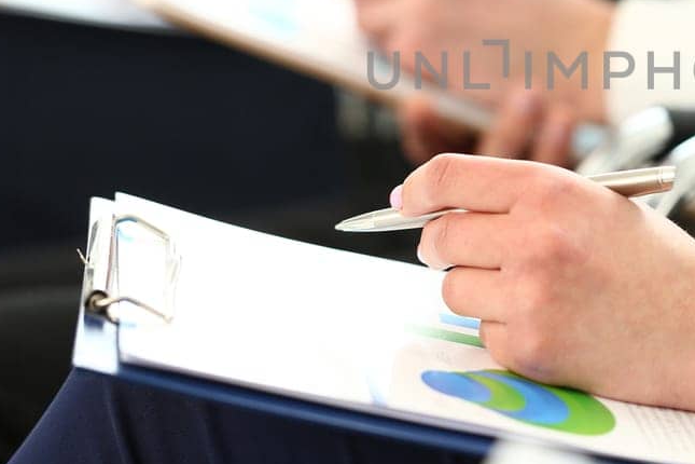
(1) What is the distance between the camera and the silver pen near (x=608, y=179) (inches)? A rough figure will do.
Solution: 35
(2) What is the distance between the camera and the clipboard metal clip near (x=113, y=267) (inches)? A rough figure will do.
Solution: 32
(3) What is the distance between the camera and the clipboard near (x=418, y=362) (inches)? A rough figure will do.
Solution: 33
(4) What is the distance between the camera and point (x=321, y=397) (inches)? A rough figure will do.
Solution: 30
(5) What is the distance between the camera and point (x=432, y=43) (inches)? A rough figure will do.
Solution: 49
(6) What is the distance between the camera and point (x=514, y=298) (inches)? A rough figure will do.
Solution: 33
